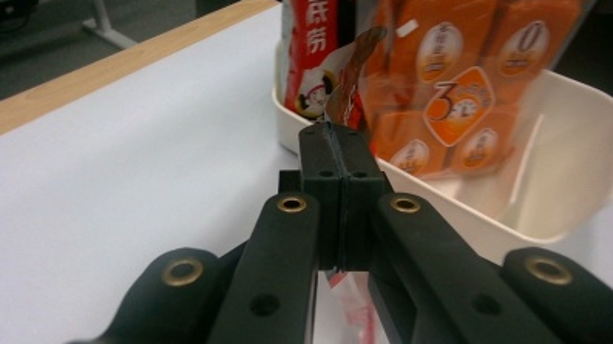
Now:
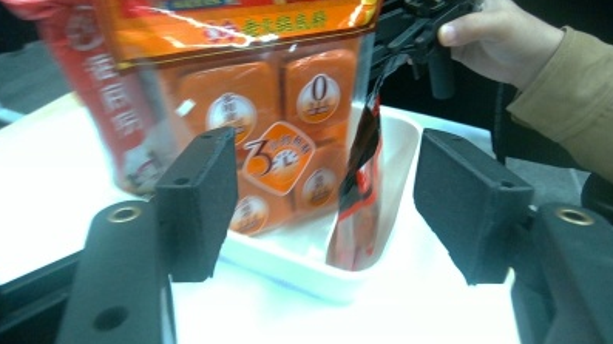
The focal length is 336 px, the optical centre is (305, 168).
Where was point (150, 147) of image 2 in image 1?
[324, 71]
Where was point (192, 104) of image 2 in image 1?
[414, 25]
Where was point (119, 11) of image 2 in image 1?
out of view
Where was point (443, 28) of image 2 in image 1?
out of view
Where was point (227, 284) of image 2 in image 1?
hidden
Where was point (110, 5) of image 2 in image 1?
out of view
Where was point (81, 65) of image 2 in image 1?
out of view
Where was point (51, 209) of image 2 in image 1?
[204, 116]
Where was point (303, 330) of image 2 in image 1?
hidden
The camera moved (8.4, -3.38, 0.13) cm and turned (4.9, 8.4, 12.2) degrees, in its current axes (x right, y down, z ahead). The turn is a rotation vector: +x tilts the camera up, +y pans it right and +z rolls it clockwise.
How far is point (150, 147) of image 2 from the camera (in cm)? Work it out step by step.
Match in image 1: (324, 71)
Lens distortion: small
With the camera's turn undone = (324, 71) rotated by (-4.9, -8.4, -12.2) degrees = (257, 104)
Parallax in x = 257 - 150 = 107 px
Pixels from centre = 257 - 305 = -48 px
Depth = (focal length * move right - pixels from centre * move ahead) / parallax = (336 * 8.4 - (-48) * 0.13) / 107 = (2822.4 - (-6.24)) / 107 = 2828.64 / 107 = 26.4 cm
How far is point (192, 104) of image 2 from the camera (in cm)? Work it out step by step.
Match in image 1: (414, 25)
Lens distortion: small
With the camera's turn undone = (414, 25) rotated by (-4.9, -8.4, -12.2) degrees = (332, 48)
Parallax in x = 332 - 192 = 140 px
Pixels from centre = 332 - 305 = 27 px
Depth = (focal length * move right - pixels from centre * move ahead) / parallax = (336 * 8.4 - 27 * 0.13) / 140 = (2822.4 - 3.51) / 140 = 2818.89 / 140 = 20.1 cm
